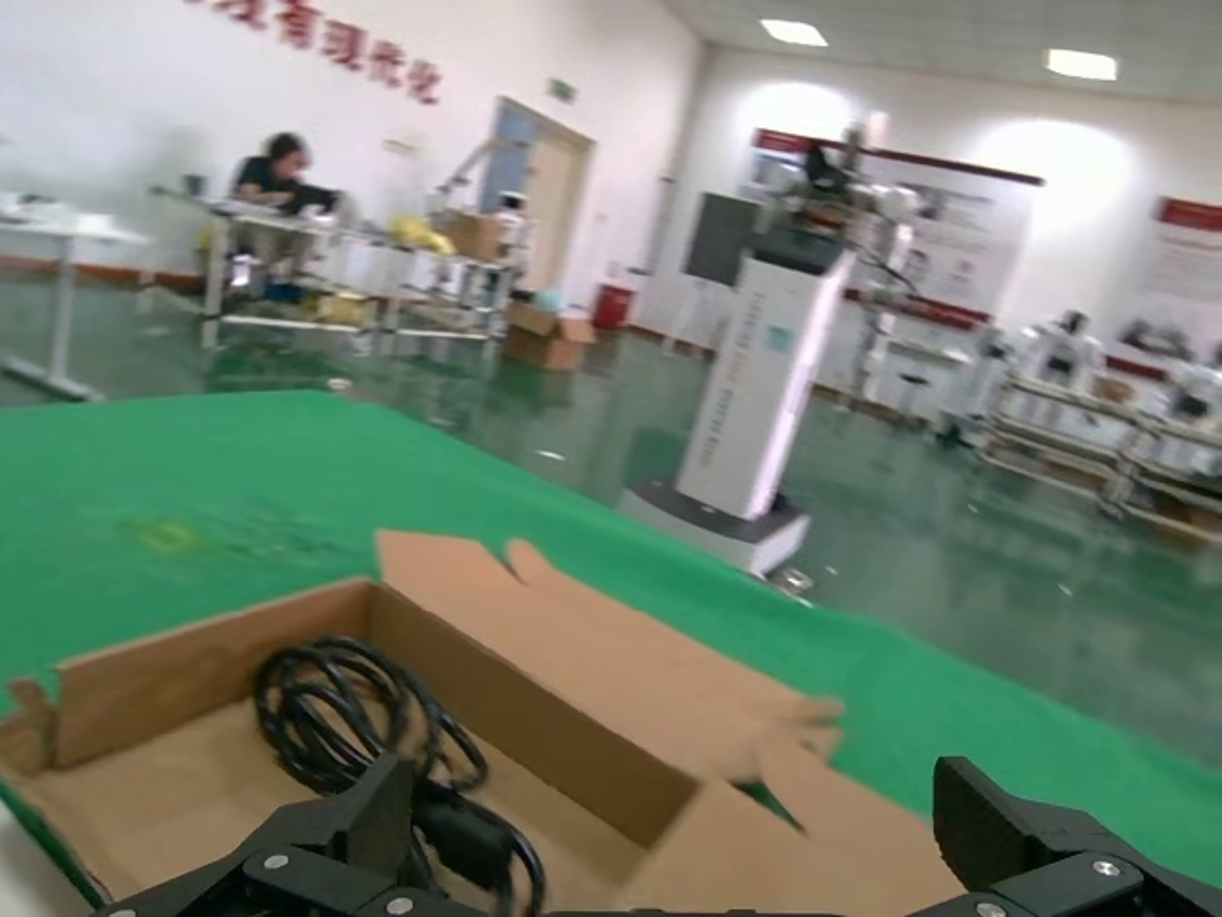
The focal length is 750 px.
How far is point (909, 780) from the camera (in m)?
0.501
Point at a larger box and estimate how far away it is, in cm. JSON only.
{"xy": [613, 725], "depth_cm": 39.5}
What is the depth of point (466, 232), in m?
5.265
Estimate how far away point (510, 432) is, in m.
3.899
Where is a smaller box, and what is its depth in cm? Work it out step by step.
Pixel: (541, 339)
Edge pixels: (508, 330), (586, 348)
Span in pixels = √((586 - 508)² + (348 - 330)²) = 80 px
Physical span ≈ 61.9 cm
Distance from the camera = focal length × physical span / span in pixels = 750 × 61.9 / 80 = 580.3 cm
